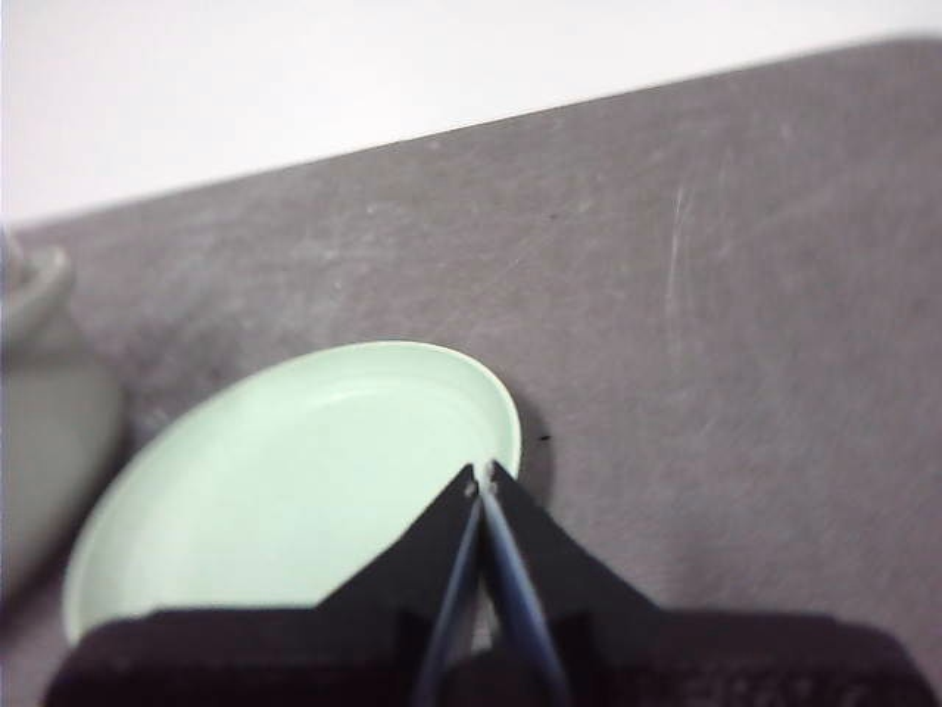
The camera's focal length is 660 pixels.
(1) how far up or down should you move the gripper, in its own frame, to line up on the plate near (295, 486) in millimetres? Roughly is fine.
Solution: down by 106 mm
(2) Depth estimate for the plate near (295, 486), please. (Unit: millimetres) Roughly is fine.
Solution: about 323 mm
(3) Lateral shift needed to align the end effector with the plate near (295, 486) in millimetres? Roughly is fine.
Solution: left by 91 mm
